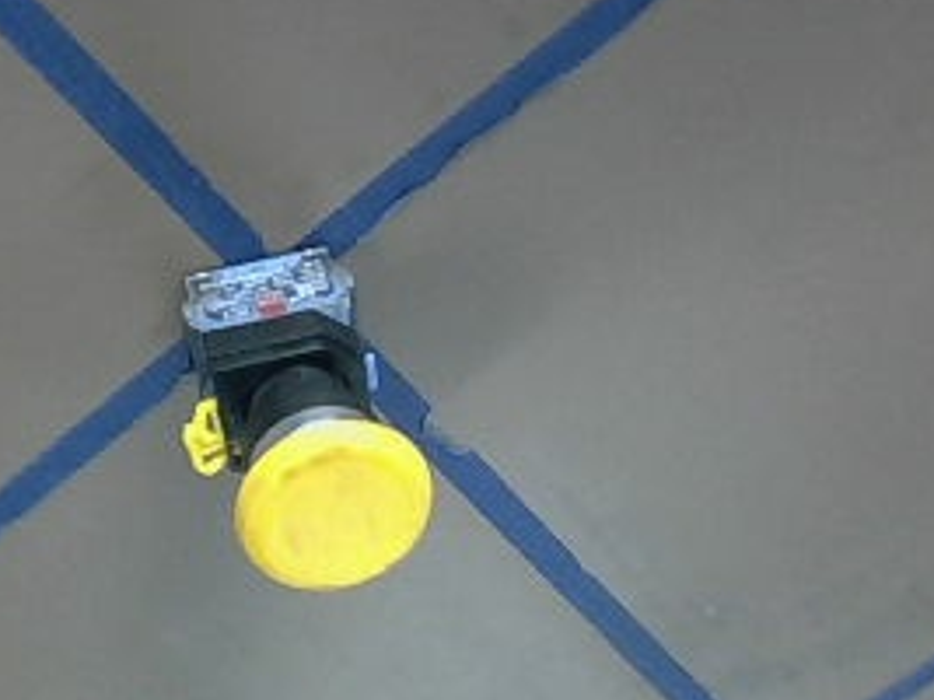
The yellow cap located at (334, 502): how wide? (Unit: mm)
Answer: 36 mm
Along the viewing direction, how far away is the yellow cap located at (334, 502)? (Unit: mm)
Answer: 302 mm
